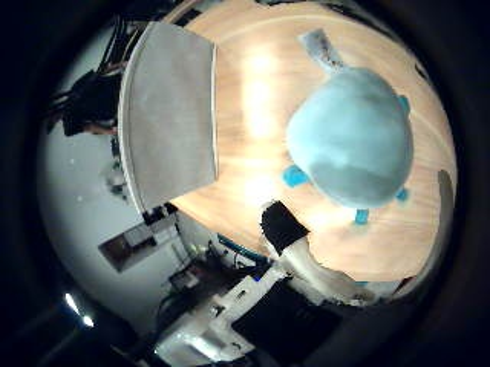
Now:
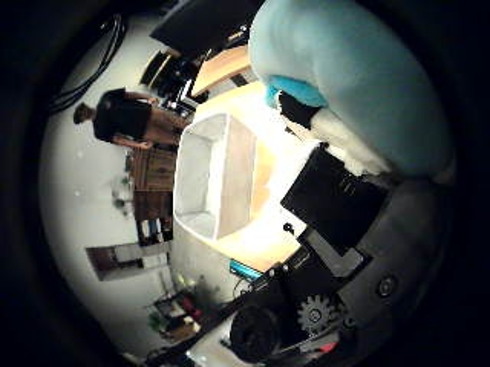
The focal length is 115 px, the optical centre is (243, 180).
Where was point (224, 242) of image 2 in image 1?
[198, 209]
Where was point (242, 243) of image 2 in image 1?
[217, 211]
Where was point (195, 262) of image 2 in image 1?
[201, 228]
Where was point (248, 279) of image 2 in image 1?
[241, 252]
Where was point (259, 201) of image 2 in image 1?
[226, 136]
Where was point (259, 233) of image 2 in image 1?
[235, 193]
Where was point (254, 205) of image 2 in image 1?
[221, 146]
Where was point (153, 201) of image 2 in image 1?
hidden
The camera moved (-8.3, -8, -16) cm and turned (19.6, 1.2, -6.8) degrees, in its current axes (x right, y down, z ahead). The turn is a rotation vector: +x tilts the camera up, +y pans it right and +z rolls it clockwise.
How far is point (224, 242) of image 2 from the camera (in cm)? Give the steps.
In image 1: (198, 209)
Lens distortion: too large to triangulate
Depth ≈ 44.9 cm
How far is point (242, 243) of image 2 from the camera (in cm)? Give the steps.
In image 1: (217, 211)
Lens distortion: too large to triangulate
Depth ≈ 40.1 cm
